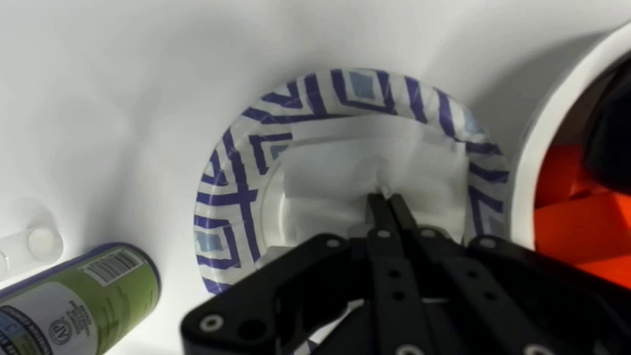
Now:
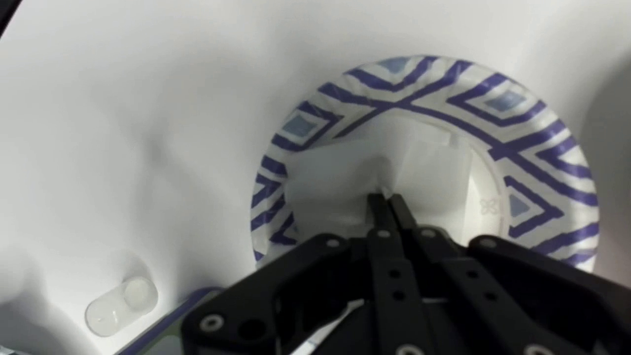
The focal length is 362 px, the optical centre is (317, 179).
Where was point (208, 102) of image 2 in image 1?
[130, 53]
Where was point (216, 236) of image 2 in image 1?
[128, 192]
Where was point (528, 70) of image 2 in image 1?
[444, 61]
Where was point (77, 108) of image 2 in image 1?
out of view
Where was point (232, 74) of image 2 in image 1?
[157, 27]
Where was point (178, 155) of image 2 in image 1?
[95, 104]
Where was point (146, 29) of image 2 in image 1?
out of view
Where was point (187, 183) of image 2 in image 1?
[102, 134]
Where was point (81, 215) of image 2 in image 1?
out of view
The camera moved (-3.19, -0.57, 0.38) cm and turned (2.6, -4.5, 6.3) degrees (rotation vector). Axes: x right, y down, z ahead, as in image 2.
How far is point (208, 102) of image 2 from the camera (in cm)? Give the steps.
Match in image 1: (130, 53)
Lens distortion: small
With the camera's turn undone = (130, 53) rotated by (-2.6, 4.5, -6.3) degrees = (156, 94)
Parallax in x = 156 - 208 = -52 px
Pixels from centre = 156 - 317 = -161 px
Depth = (focal length · move right - pixels from centre · move ahead) / parallax = (362 · (-3.19) - (-161) · 0.38) / (-52) = (-1154.78 - (-61.18)) / (-52) = -1093.6 / (-52) = 21.0 cm
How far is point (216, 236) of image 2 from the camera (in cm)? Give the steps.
Match in image 1: (128, 192)
Lens distortion: small
With the camera's turn undone = (128, 192) rotated by (-2.6, 4.5, -6.3) degrees = (165, 226)
Parallax in x = 165 - 216 = -51 px
Pixels from centre = 165 - 317 = -152 px
Depth = (focal length · move right - pixels from centre · move ahead) / parallax = (362 · (-3.19) - (-152) · 0.38) / (-51) = (-1154.78 - (-57.76)) / (-51) = -1097.02 / (-51) = 21.5 cm
